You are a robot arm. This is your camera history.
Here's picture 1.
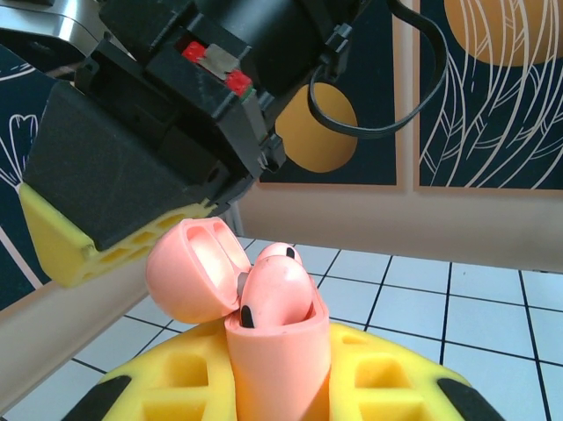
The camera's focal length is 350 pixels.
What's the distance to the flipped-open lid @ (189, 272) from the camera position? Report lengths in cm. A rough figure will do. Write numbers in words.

seven centimetres

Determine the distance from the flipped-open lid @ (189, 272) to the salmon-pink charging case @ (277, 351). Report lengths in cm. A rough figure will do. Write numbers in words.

two centimetres

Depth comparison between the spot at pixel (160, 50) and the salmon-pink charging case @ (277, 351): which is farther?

the spot at pixel (160, 50)

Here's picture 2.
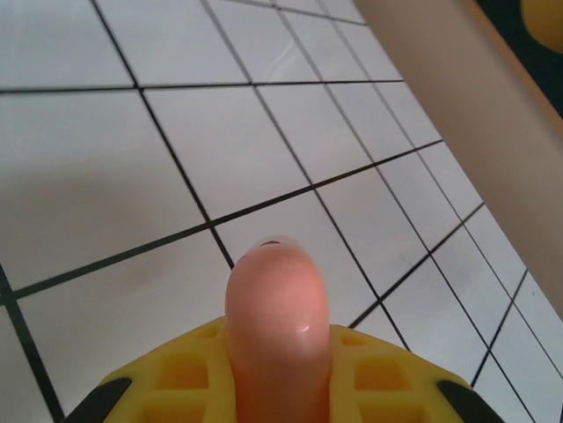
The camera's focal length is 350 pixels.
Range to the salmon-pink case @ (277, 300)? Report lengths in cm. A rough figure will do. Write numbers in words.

six centimetres

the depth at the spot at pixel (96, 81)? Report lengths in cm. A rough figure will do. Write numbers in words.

twenty-one centimetres

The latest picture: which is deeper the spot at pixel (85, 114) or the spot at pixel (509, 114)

the spot at pixel (509, 114)

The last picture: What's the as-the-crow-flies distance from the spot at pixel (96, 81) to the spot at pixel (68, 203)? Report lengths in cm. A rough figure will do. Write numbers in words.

eight centimetres

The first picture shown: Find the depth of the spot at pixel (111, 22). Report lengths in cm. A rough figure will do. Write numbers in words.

nine centimetres

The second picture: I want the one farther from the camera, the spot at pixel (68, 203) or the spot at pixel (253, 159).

the spot at pixel (253, 159)

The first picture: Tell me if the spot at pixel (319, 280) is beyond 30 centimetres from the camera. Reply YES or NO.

YES

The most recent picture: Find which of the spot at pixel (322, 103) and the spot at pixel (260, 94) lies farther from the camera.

the spot at pixel (322, 103)

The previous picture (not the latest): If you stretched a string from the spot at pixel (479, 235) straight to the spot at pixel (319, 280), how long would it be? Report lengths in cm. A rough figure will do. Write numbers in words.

thirty-one centimetres

